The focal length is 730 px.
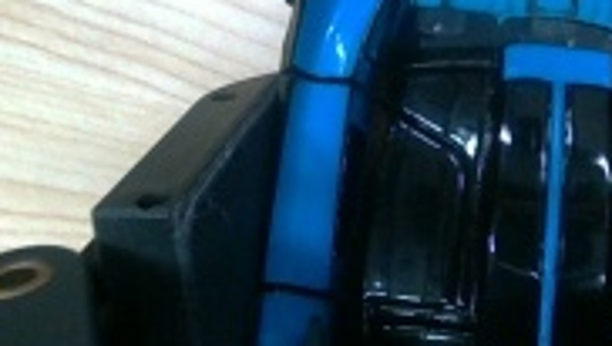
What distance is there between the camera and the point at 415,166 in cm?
7.8

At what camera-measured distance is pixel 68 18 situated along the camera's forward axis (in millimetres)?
169

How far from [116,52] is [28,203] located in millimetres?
35

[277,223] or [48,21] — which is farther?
[48,21]

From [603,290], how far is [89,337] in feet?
0.15

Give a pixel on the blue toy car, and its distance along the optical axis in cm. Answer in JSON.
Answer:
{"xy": [553, 105], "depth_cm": 7.2}

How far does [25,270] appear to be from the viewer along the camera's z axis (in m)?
0.07

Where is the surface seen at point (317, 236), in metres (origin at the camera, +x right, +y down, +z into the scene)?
(0.002, 0.007, 0.078)

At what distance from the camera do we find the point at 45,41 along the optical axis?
0.555 ft

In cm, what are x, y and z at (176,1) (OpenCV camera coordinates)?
(-2.8, -3.8, 16.5)

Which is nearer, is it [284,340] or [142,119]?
[284,340]

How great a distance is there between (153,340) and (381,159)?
0.092ft

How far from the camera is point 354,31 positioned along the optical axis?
78 millimetres

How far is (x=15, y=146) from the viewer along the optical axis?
0.17 meters

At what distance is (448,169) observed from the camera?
77 millimetres

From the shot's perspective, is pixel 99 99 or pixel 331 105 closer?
pixel 331 105

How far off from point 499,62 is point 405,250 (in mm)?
22

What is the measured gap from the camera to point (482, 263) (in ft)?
0.24
